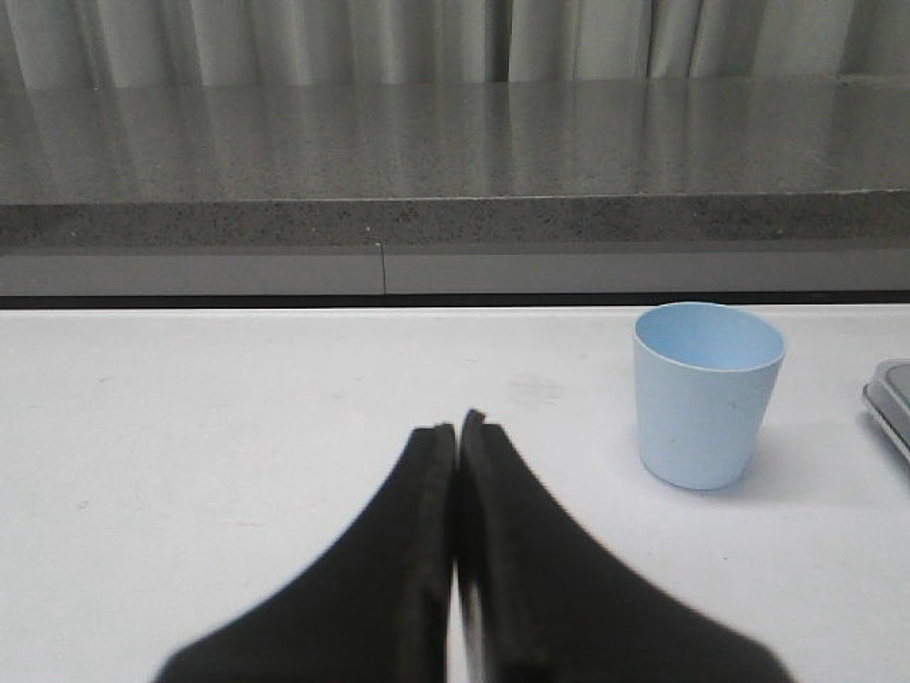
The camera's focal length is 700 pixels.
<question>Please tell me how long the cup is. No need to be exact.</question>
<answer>4 inches</answer>
